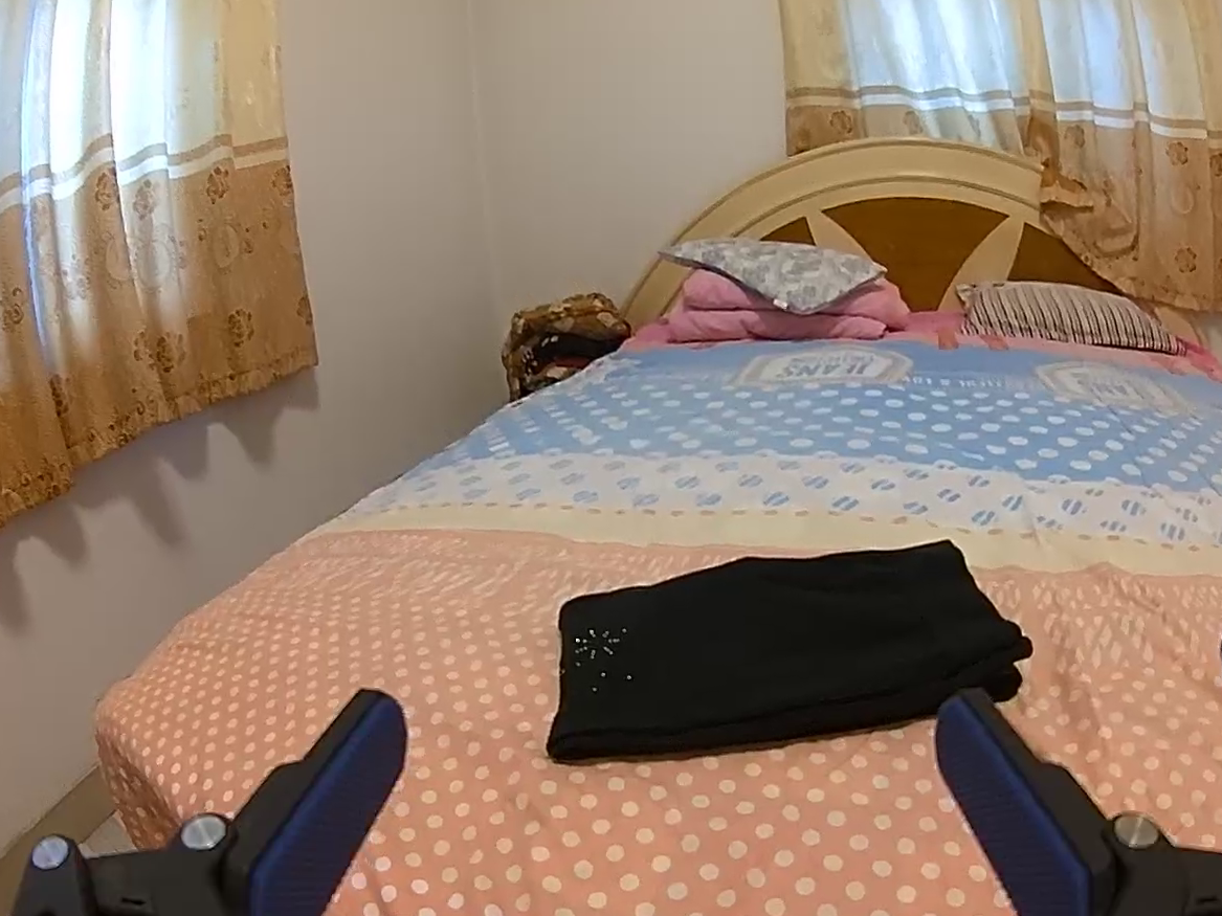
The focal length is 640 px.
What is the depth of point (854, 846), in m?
0.279
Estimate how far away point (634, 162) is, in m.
1.860
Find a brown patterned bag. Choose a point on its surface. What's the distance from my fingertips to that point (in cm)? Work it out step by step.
Where the fingertips would meet: at (665, 677), depth ≈ 13.1 cm
Brown patterned bag: at (565, 331), depth ≈ 177.9 cm
Forward = object depth − fingertip depth = 177.9 − 13.1 = 164.8 cm
Right of the fingertips ≈ -28.9 cm
Down from the fingertips ≈ -55.0 cm
Straight-line distance = √(forward² + right² + down²) = √(164.8² + (-28.9)² + (-55.0)²) = 176.1 cm
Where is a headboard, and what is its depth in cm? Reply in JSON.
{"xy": [894, 215], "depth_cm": 163.6}
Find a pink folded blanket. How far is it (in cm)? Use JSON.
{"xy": [747, 322], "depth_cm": 144.9}
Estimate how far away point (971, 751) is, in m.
0.090
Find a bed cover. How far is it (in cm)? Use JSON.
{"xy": [685, 895], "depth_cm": 26.6}
